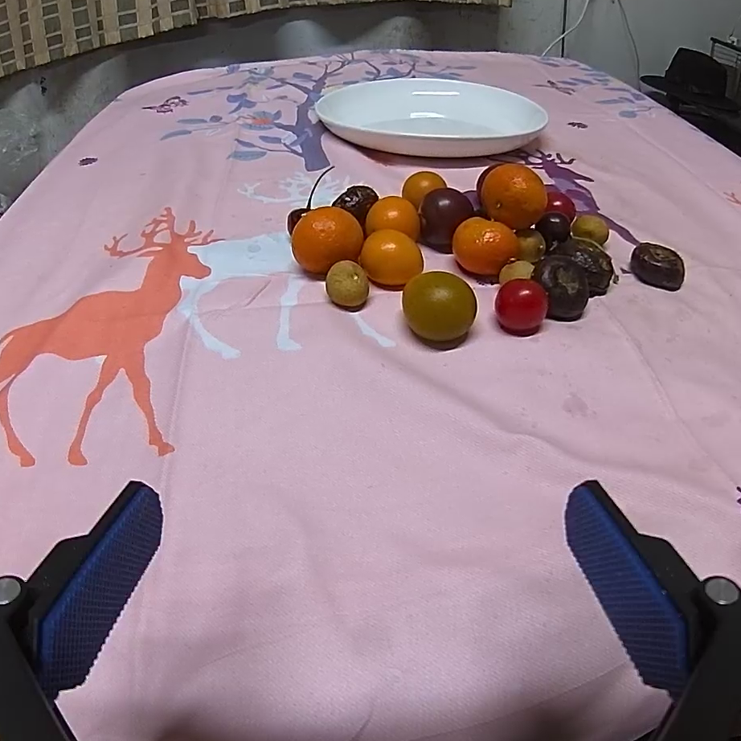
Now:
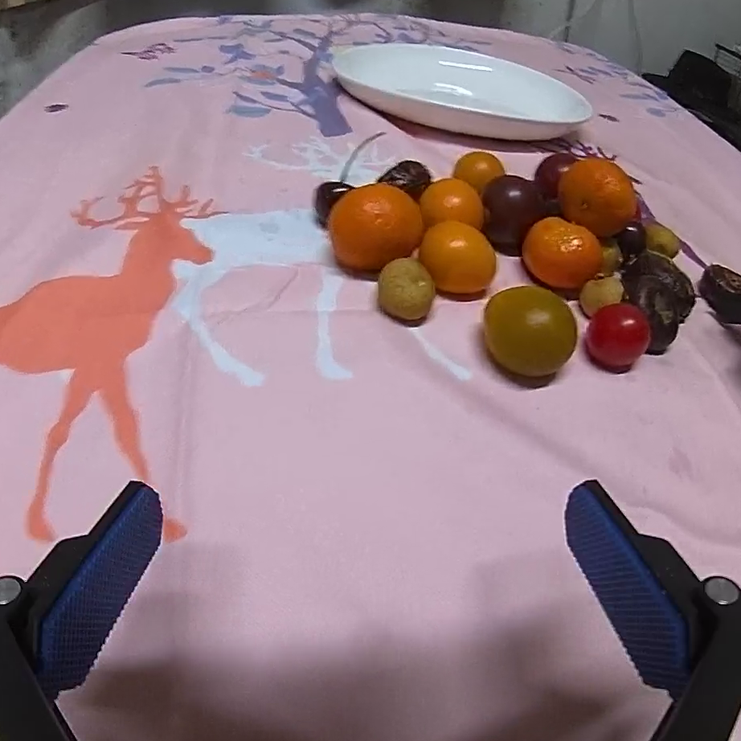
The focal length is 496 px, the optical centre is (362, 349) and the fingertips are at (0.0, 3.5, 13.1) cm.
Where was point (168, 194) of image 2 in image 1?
[178, 228]
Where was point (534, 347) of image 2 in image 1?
[438, 318]
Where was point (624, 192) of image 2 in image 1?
[532, 189]
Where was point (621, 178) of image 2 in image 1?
[530, 178]
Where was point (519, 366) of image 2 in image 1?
[430, 334]
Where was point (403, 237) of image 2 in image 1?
[344, 245]
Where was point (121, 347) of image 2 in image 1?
[140, 339]
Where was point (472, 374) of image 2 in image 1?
[394, 342]
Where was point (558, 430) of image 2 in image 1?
[462, 381]
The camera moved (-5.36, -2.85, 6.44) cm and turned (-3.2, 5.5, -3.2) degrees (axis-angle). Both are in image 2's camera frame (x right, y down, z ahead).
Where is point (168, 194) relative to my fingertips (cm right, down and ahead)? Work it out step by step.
Same point in image 1: (178, 228)
Lens distortion: large, but it has little effect on this depth
Without the rotation = (178, 228) rotated by (3.2, -5.5, 3.2) degrees = (126, 180)
Disparity in x = 126 - 168 = -42 px
Pixels from centre = 126 - 362 = -236 px
Depth = (focal length × move right - pixels from centre × move ahead) / disparity = (496 × (-5.36) - (-236) × 6.44) / (-42) = (-2658.56 - (-1519.84)) / (-42) = -1138.72 / (-42) = 27.1 cm
Right of the camera ≈ -11.6 cm
Down from the camera ≈ -9.3 cm
Offset = (right, down, depth) - fingertips = (-11.6, -9.3, 27.1) - (0.0, 3.5, 13.1) = (-11.6, -12.8, 14.0) cm
Between the fingers? no
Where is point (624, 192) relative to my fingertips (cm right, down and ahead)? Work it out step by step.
Same point in image 1: (532, 189)
Lens distortion: too large to triangulate
Depth by eye ≈ 22.8 cm
Right of the camera ≈ 14.0 cm
Down from the camera ≈ -8.4 cm
Offset = (right, down, depth) - fingertips = (14.0, -8.4, 22.8) - (0.0, 3.5, 13.1) = (14.0, -11.9, 9.7) cm
Between the fingers? no
